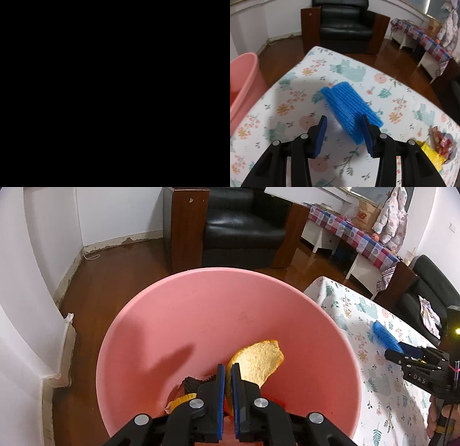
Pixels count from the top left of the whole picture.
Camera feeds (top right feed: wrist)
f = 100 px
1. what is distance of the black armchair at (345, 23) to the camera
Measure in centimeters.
It's roughly 88.2 cm from the lens.
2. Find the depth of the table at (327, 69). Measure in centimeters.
I'd estimate 18.2 cm.
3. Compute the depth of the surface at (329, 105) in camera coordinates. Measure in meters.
Estimated at 0.142 m.
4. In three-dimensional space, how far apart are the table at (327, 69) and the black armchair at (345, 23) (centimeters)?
Estimated: 100.4 cm.
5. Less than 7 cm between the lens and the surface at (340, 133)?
no
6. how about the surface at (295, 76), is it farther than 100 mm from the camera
yes
